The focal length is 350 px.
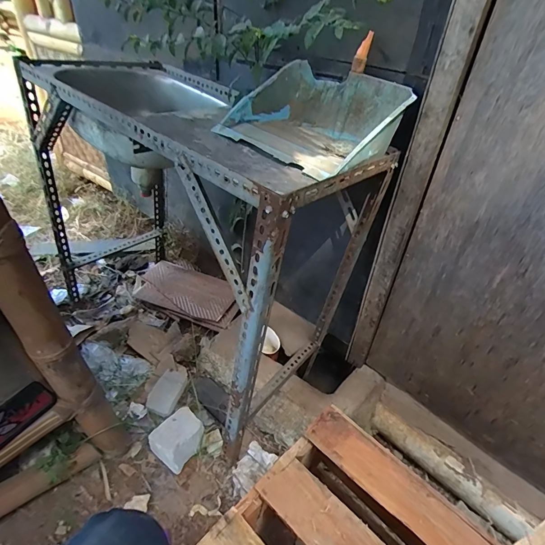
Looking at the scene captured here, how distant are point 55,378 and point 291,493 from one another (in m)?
0.51

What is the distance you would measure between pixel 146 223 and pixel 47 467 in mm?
1160

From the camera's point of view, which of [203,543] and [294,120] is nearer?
[203,543]

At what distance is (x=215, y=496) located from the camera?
892mm

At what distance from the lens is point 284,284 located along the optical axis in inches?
47.61

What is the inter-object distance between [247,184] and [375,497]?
548 mm

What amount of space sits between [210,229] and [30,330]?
0.38 m

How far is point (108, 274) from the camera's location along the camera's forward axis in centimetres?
148.6

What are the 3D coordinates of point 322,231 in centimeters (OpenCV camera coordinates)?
(15.3, -12.4, 106.8)

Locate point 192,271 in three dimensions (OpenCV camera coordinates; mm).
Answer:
(-335, -3, 1483)

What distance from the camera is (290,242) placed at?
108.8 cm

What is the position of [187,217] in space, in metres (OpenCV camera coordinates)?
(-0.345, -0.223, 1.430)

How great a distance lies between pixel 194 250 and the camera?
156.8 centimetres

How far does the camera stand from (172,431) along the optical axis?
3.077ft

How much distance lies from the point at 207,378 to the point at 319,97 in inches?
34.13

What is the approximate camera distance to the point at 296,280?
1.18m

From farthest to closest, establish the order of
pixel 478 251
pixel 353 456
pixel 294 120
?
1. pixel 294 120
2. pixel 478 251
3. pixel 353 456

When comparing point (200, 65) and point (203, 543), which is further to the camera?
point (200, 65)

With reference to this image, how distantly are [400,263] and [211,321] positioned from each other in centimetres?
68.3

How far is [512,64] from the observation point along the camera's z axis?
57.1 cm

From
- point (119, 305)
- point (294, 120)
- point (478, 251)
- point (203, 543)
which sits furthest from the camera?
point (119, 305)

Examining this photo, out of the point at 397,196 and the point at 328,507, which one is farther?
the point at 397,196

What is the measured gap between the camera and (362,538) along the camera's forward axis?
21.05 inches
